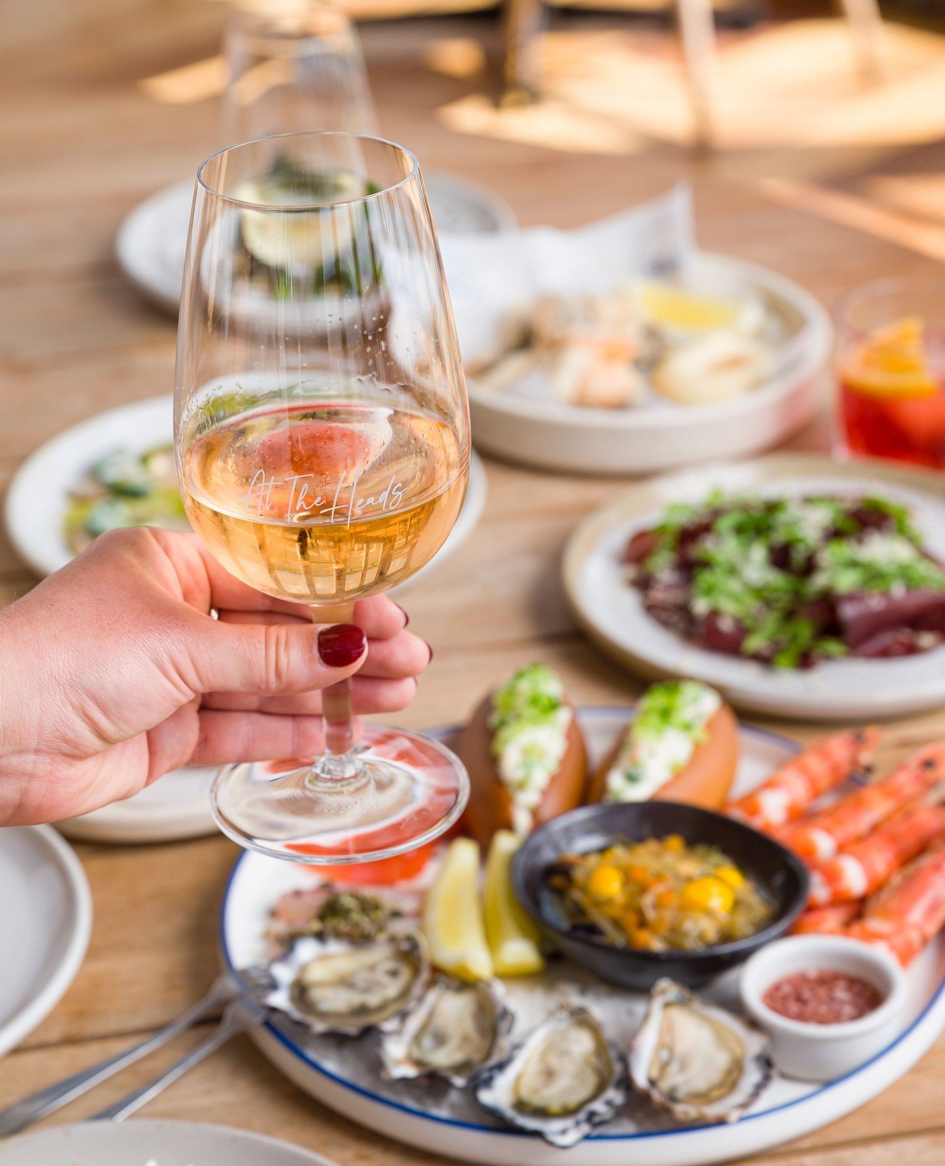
- What's the depth to the wine glass @ (325, 448) (centimetres)? Just the number.
= 64.6
- Could you check which is nearer to the camera, the white napkin @ (559, 265) or the black ceramic bowl @ (640, 827)?
= black ceramic bowl
- Depth estimate for the blurred plate @ (138, 435), please. (in centimetres) Just the number.
= 108.7
